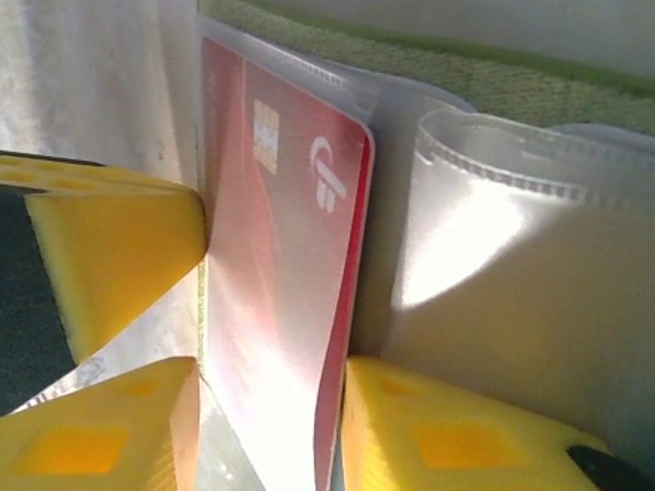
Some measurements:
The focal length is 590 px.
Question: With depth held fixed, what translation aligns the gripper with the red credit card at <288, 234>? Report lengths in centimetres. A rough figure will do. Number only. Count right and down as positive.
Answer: +0, -2

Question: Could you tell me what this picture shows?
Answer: It shows a close-up of a red chip card by some clear plastic sleeves, with yellow gripper fingers reaching in around it.

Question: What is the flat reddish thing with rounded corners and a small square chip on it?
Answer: It looks like a bank card or a similar chip card.

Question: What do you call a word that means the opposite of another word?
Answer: A word with the opposite meaning is called an antonym.

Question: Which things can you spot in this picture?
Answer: I can see a red chip card, clear plastic sleeves, a green-edged backing and some yellow gripper parts.

